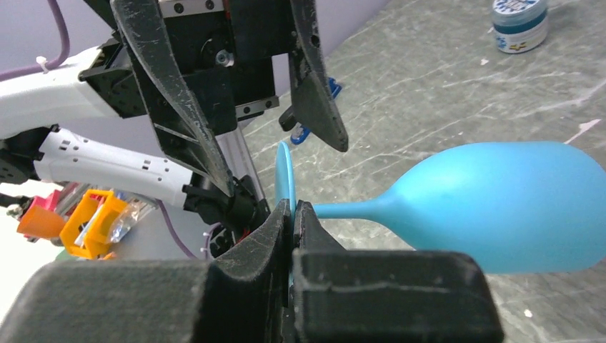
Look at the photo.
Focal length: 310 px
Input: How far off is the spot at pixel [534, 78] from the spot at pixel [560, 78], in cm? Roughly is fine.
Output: Looks like 3cm.
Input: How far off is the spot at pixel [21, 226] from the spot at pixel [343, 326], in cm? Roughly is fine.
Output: Looks like 121cm.
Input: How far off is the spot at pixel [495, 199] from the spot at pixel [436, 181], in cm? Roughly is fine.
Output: Looks like 3cm.
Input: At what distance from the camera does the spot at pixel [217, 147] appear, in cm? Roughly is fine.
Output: About 18cm from the camera.
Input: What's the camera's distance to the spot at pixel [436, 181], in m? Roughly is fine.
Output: Somewhere near 0.16m.
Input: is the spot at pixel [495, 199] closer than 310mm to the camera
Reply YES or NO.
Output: YES
